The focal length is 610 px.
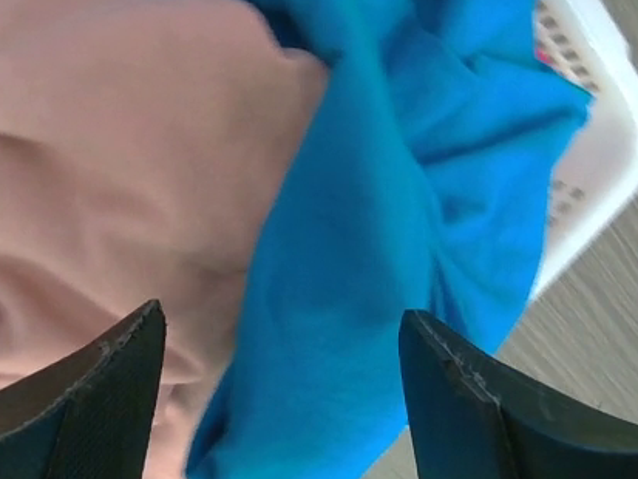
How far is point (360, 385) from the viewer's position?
0.152 metres

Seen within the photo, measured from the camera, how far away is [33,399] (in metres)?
0.084

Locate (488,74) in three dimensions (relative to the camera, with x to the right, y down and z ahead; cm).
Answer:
(5.5, -5.3, 19.7)

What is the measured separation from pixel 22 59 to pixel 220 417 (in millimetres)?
99

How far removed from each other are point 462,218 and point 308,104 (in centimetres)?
7.6

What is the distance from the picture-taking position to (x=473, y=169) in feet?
0.644

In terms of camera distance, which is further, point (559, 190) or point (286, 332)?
point (559, 190)

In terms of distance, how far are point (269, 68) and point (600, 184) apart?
9.62 inches

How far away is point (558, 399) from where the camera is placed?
0.089 m

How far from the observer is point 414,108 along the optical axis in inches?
7.28

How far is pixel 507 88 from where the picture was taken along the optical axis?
205 mm

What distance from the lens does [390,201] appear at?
142 millimetres

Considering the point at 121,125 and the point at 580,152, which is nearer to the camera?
the point at 121,125

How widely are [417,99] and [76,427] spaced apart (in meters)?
0.137

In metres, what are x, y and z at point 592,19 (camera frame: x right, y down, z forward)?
(0.129, -0.104, 0.287)

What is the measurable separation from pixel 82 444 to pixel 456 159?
0.144 m

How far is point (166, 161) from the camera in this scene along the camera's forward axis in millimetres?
140

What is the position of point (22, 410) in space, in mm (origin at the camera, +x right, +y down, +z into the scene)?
(-40, 23, 80)

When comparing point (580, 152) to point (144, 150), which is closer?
point (144, 150)

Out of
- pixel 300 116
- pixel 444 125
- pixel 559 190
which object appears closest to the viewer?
pixel 300 116

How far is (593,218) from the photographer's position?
31.6cm

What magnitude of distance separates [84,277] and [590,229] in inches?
10.21

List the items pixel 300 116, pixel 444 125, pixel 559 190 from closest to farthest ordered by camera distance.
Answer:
pixel 300 116
pixel 444 125
pixel 559 190
